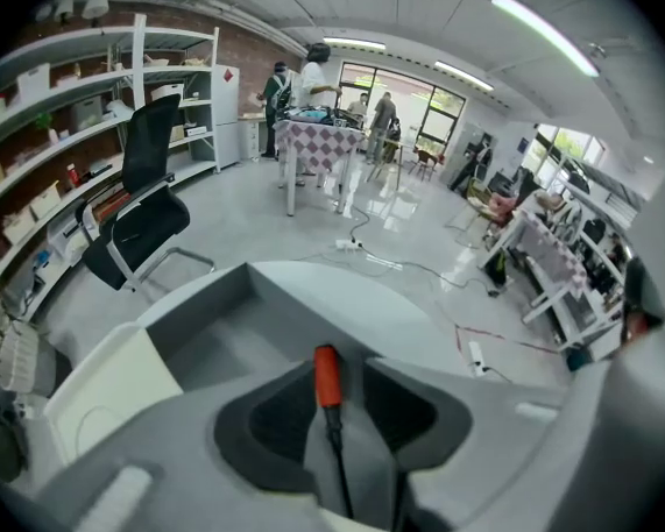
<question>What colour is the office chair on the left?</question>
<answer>Black</answer>
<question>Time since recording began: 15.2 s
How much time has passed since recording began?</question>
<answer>15.2 seconds have passed since recording began.</answer>
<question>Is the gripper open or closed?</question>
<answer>The gripper looks closed around the cable.</answer>
<question>How far away does the spot at pixel 405,199 sit from the point where this was shot (metres)? Just the number.</question>
<answer>2.49</answer>
<question>Of the grey box located at 216,318 and the spot at pixel 444,234, which sits deeper in the scene?</question>
<answer>spot at pixel 444,234</answer>
<question>Distance from camera: which is greater, the spot at pixel 230,320 or the spot at pixel 312,210?</question>
<answer>spot at pixel 312,210</answer>
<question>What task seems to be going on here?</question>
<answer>The gripper seems to be handling a cable with a coloured end.</answer>
